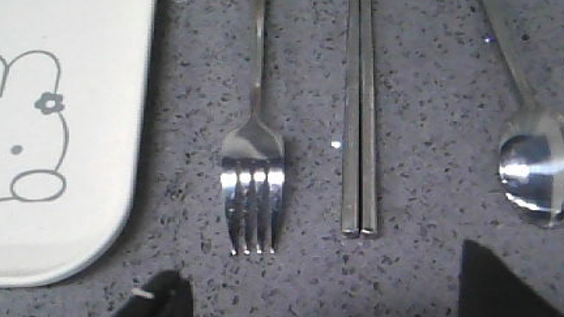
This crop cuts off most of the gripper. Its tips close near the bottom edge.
> Estimate how far the tray at pixel 22,34 sits to the left or right of the gripper tips. (Unit: mm) No need to be exact. Tell me briefly.
134mm left to line up with the tray at pixel 22,34.
> Moving forward 250mm along where it's aimed, does the hand stay short of the tray at pixel 22,34?
No.
> How far from the tips of my gripper is the fork at pixel 255,99? (Unit: mm) No need to be exact. Answer in a sentence.
The fingertips are 158mm from the fork at pixel 255,99.
